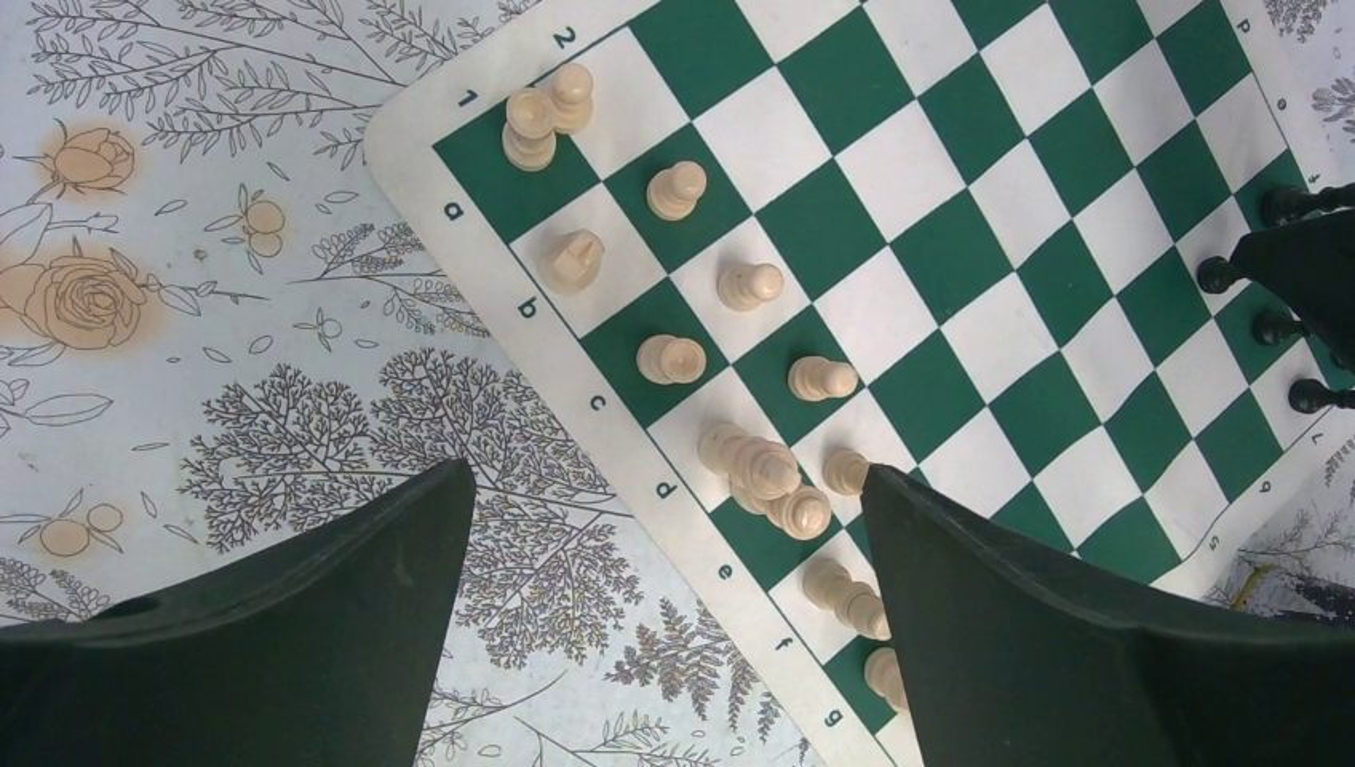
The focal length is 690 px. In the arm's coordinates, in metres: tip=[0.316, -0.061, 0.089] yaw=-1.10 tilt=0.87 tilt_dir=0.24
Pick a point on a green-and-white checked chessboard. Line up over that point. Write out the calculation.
Green-and-white checked chessboard: pixel (989, 160)
Where the gripper would land: (611, 441)
Gap right in the image ≈ 0.142 m
Gap up in the image ≈ 0.103 m
Image right, in the arm's axes = (cos(yaw), sin(yaw)) = (cos(-1.10), sin(-1.10)) = (0.454, -0.891)
Image up, in the arm's axes = (-sin(yaw), cos(yaw)) = (0.891, 0.454)
Move = gap right × image right + gap up × image up = 0.142 × (0.454, -0.891) + 0.103 × (0.891, 0.454) = (0.156, -0.080) m
Target = tip + move = (0.316, -0.061) + (0.156, -0.080) = (0.472, -0.141) m
Length of the move = √(0.156² + (-0.080)²) = 0.175 m
Lined up already (within 0.02 m)? 0.175 ≥ 0.02, so no
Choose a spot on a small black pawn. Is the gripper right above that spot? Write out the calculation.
Small black pawn: pixel (1314, 398)
Where the gripper would land: (611, 441)
Gap right in the image ≈ 0.309 m
Gap up in the image ≈ 0.012 m
Image right, in the arm's axes = (cos(yaw), sin(yaw)) = (cos(-1.10), sin(-1.10)) = (0.454, -0.891)
Image up, in the arm's axes = (-sin(yaw), cos(yaw)) = (0.891, 0.454)
Move = gap right × image right + gap up × image up = 0.309 × (0.454, -0.891) + 0.012 × (0.891, 0.454) = (0.151, -0.270) m
Target = tip + move = (0.316, -0.061) + (0.151, -0.270) = (0.467, -0.331) m
Length of the move = √(0.151² + (-0.270)²) = 0.309 m
Lined up (within 0.02 m)? 0.309 ≥ 0.02, so no
